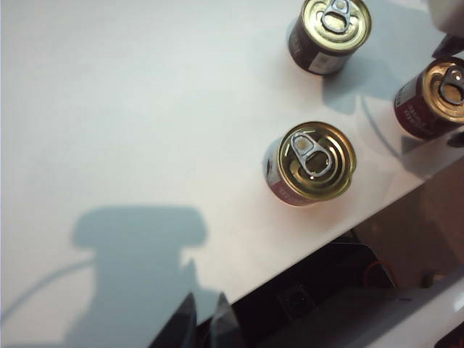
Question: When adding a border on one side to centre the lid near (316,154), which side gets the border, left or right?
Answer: Right

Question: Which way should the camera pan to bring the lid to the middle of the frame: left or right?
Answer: Right

